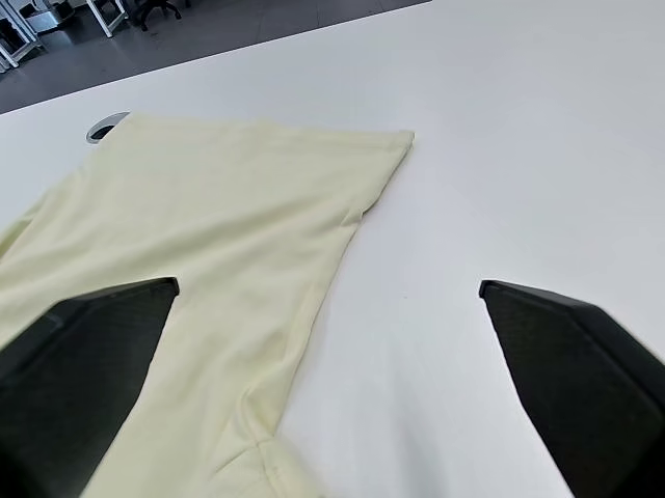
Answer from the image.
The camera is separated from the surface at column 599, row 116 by 9.3 inches.
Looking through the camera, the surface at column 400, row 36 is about 14.6 inches away.
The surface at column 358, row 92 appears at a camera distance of 12.6 inches.
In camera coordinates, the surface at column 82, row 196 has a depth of 12.2 inches.
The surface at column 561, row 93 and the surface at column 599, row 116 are 1.5 inches apart.
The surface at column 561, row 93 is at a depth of 10.2 inches.
